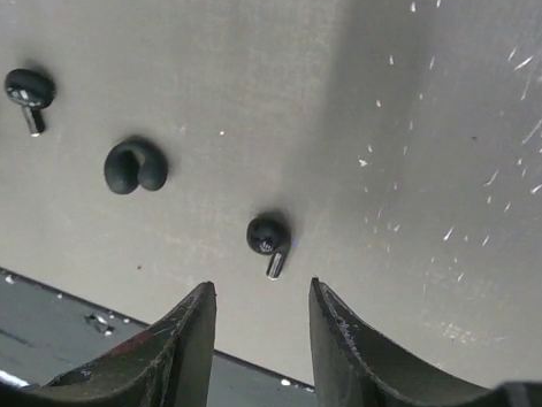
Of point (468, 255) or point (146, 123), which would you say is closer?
point (468, 255)

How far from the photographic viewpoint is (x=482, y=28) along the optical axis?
130 millimetres

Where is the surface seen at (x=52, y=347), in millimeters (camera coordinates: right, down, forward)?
(-150, 99, 301)

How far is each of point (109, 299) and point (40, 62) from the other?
0.133 meters

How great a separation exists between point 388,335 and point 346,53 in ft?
0.401

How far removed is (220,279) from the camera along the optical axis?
8.57 inches

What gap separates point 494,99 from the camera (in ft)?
0.451

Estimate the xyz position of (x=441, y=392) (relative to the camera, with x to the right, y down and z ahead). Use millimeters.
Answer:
(25, 27, 63)

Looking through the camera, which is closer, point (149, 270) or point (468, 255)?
point (468, 255)

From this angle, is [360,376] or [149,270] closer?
[360,376]

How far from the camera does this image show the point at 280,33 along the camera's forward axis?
150 mm

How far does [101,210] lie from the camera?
22.2cm

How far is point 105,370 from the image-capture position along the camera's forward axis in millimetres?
77

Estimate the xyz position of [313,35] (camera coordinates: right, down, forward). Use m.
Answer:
(0.014, -0.054, 0.147)

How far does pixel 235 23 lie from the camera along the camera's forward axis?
154 millimetres

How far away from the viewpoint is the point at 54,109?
20.0 cm

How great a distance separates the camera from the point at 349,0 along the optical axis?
0.138 meters

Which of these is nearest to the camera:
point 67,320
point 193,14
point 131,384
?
point 131,384

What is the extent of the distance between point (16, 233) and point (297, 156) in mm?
182

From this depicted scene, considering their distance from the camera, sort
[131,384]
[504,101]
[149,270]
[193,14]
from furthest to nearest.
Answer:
[149,270] → [193,14] → [504,101] → [131,384]

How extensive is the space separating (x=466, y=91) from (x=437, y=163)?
0.083 feet

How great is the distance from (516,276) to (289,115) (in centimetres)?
10.2

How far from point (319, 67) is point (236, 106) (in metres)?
0.035
